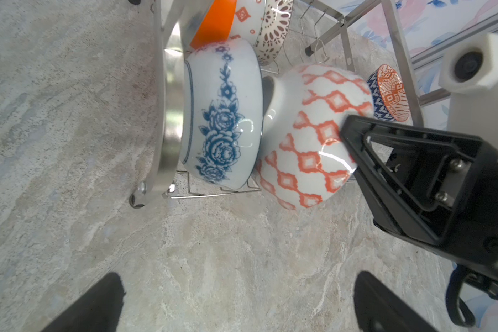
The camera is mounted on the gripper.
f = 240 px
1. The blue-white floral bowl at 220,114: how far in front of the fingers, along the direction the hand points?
8.4cm.
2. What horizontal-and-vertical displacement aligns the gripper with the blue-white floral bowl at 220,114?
1.0cm to the left / 3.7cm up.
